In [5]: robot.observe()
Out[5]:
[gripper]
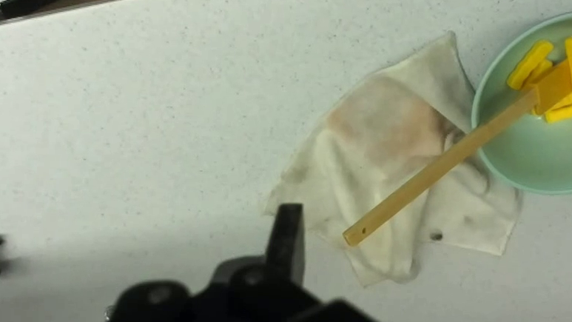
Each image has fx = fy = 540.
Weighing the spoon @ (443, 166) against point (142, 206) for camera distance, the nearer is the spoon @ (443, 166).
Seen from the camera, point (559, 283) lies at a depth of 63.3 cm.
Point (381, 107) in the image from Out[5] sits 55.0 cm from the camera.
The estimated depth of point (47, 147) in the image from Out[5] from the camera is 61.3 cm.
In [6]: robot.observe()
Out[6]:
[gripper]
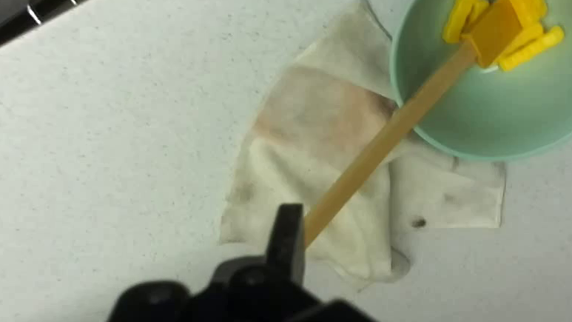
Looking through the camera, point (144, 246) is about 58.1 cm away.
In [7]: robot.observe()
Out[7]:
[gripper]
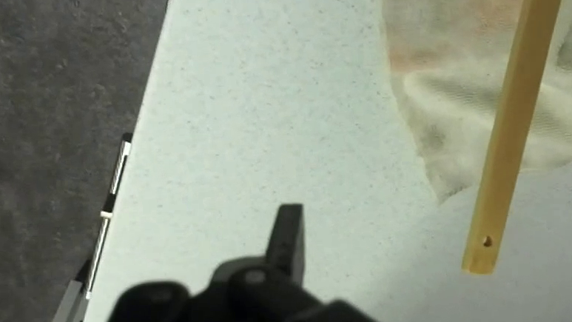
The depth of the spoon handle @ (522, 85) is 23.3 cm.
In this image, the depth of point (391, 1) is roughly 35.1 cm.
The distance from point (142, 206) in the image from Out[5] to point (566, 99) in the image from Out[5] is 47.1 cm.
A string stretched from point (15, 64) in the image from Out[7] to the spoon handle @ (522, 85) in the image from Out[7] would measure 152.5 cm.
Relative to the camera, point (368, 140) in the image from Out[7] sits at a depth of 43.2 cm.
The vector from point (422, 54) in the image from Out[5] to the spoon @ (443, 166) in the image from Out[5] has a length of 12.2 cm.
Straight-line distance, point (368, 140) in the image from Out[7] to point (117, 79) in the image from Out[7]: 123.6 cm.
